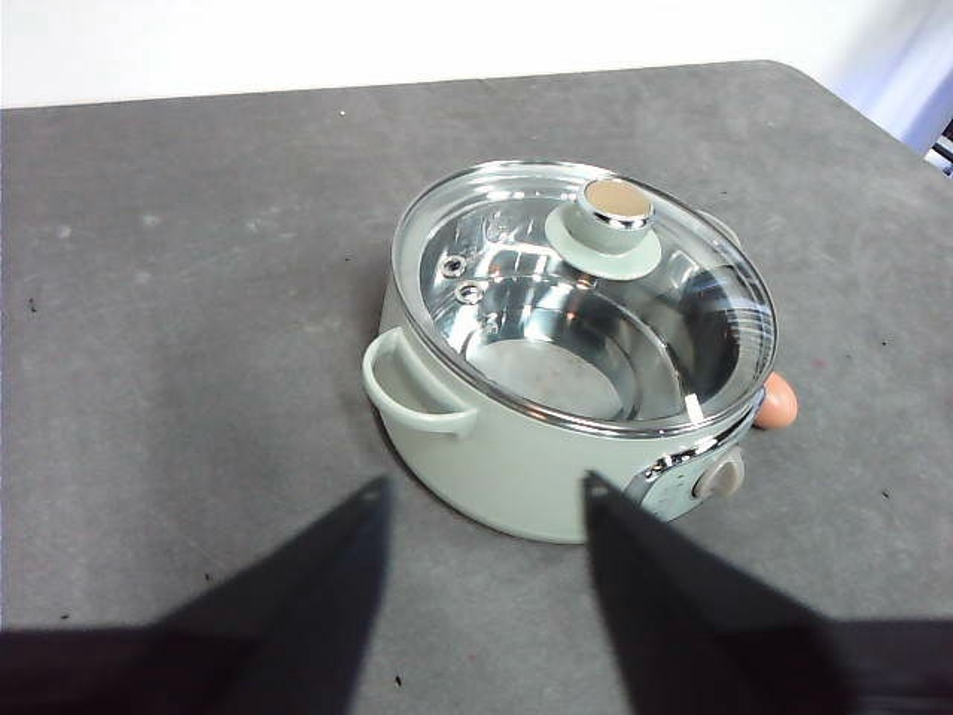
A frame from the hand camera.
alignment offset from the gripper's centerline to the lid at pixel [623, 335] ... Right: 10.2 centimeters / down: 9.1 centimeters.
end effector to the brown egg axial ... 35.2 centimeters.
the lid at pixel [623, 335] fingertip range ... 39.5 centimeters.
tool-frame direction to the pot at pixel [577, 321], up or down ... Down.
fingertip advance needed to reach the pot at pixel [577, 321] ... 38.0 centimeters.
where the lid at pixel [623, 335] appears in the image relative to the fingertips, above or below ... Above.
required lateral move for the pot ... Right.
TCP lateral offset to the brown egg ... Right: 22.0 centimeters.
